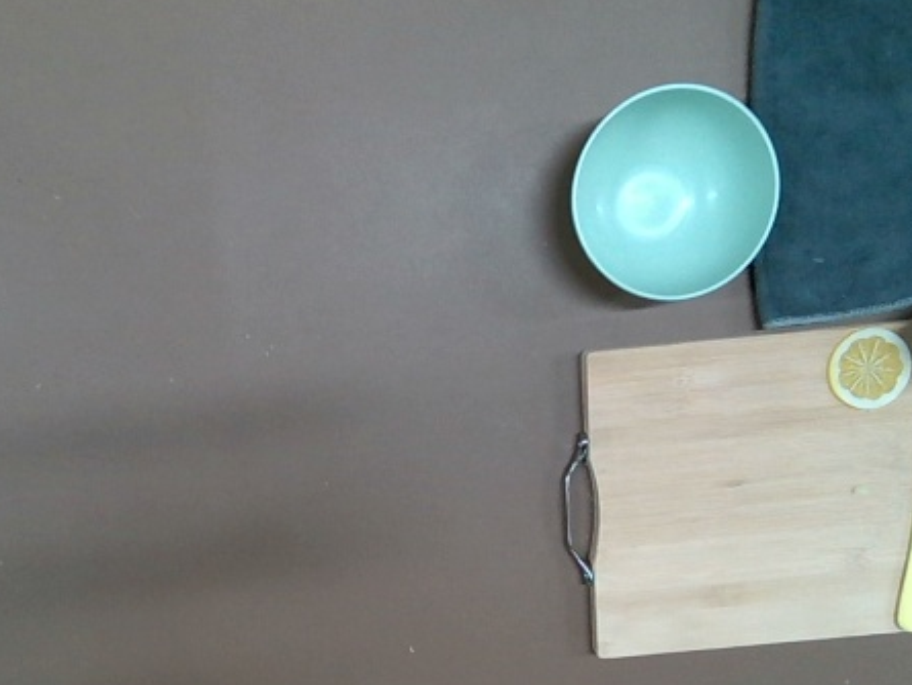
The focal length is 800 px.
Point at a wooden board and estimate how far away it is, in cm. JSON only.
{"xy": [757, 497], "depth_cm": 58.0}
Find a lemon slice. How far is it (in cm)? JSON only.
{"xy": [869, 368], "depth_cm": 56.0}
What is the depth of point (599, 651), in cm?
60.5
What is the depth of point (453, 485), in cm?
59.2
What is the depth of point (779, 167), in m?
0.545
